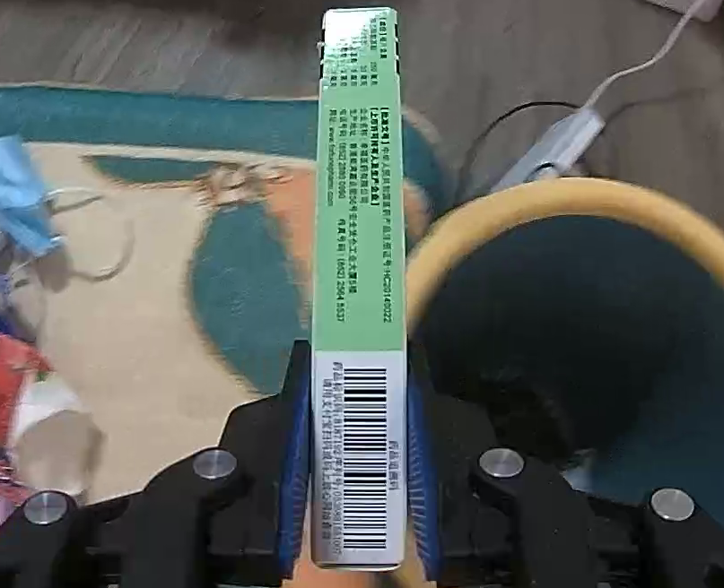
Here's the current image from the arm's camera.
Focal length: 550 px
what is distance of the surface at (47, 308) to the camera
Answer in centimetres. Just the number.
28.4
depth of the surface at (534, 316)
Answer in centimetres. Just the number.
37.9
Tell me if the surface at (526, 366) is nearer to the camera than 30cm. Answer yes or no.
no
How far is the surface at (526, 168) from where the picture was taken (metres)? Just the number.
0.553
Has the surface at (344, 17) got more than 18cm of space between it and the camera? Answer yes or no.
no
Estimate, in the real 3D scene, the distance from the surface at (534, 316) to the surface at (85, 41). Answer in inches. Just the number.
28.0
